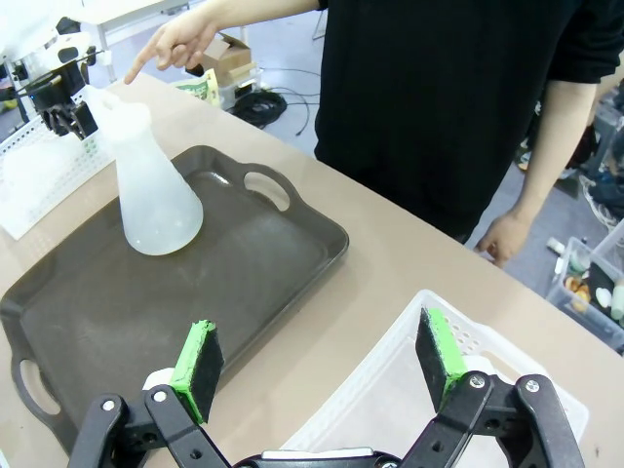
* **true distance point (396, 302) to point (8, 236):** 59.4 centimeters
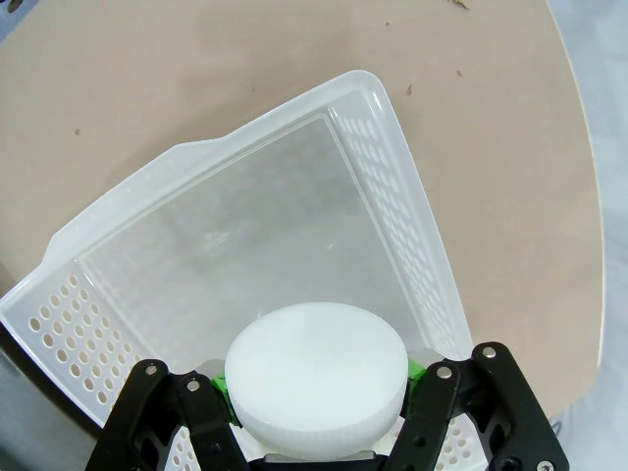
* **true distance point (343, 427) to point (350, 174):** 14.5 centimeters
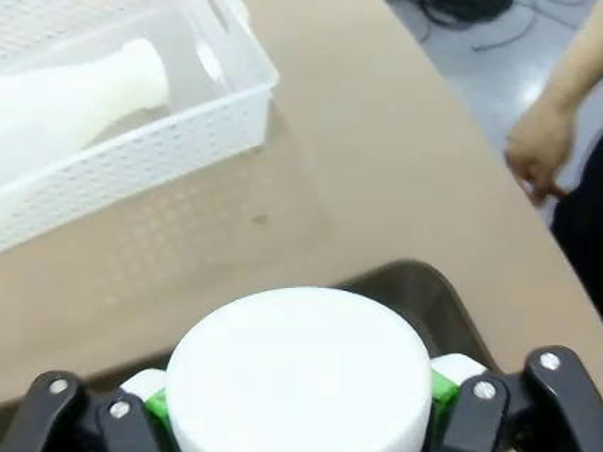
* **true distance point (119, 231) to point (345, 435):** 29.2 centimeters
